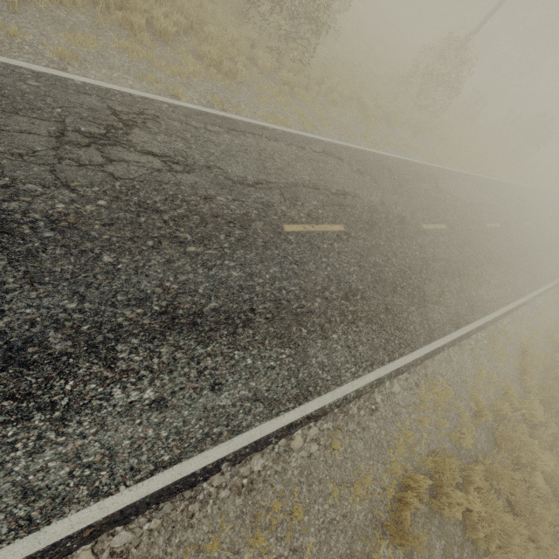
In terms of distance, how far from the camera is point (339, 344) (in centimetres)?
576

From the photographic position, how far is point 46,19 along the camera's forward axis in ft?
19.7

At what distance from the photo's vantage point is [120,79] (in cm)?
624

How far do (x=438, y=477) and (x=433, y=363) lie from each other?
2514mm

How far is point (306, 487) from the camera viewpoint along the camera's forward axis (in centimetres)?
443

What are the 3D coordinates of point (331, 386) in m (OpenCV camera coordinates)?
(0.98, 2.02, 5.28)

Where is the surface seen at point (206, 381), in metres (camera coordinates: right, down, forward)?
(-1.09, 1.53, 4.19)

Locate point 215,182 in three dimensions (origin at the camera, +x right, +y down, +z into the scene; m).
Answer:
(-1.37, -2.08, 5.96)

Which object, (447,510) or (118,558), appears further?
(447,510)

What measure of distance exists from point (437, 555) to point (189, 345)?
584 cm

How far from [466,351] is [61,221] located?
1016 centimetres

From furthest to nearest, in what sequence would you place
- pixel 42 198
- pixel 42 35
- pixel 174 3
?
pixel 174 3 > pixel 42 35 > pixel 42 198

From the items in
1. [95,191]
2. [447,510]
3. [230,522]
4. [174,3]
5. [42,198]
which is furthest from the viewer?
[174,3]

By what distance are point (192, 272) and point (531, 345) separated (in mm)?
12785

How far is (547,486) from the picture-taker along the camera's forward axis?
664cm

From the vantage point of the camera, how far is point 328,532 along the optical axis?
4316mm

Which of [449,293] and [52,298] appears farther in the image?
[449,293]

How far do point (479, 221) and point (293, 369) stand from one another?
1283cm

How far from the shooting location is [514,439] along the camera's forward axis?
6867mm

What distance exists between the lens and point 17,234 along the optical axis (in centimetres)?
376

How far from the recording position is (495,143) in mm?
23234

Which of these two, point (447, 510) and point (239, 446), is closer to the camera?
point (239, 446)
